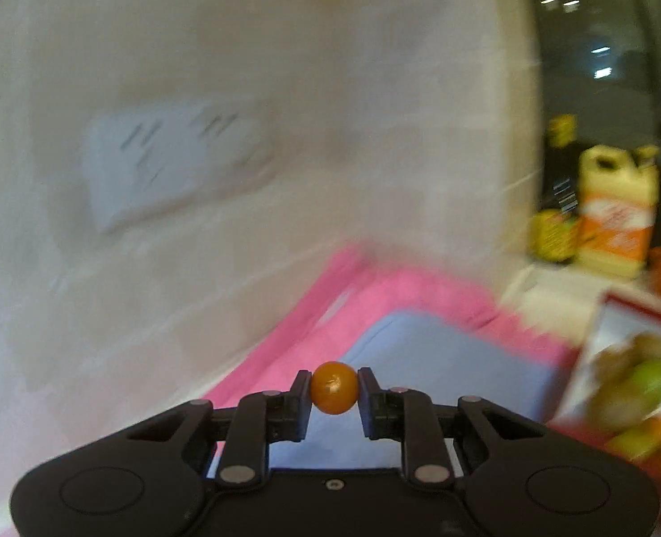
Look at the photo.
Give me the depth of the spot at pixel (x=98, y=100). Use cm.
around 18.8 centimetres
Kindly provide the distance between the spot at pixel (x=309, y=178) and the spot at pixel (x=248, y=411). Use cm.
around 32.3 centimetres
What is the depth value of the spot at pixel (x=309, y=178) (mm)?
around 375 millimetres
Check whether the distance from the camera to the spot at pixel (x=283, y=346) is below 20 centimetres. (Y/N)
N
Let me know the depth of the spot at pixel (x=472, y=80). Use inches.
around 10.9 inches
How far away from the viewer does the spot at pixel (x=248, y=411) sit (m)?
around 0.086 metres
